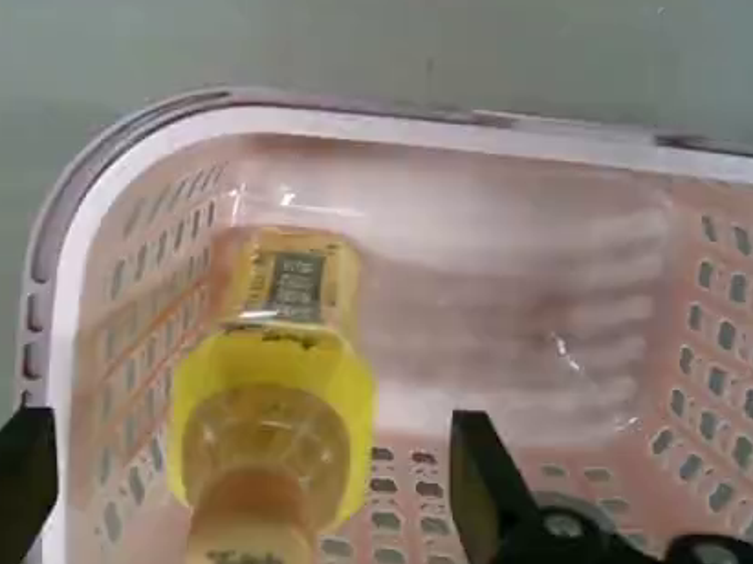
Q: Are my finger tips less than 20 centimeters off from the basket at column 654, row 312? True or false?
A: False.
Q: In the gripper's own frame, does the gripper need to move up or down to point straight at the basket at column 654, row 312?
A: Down.
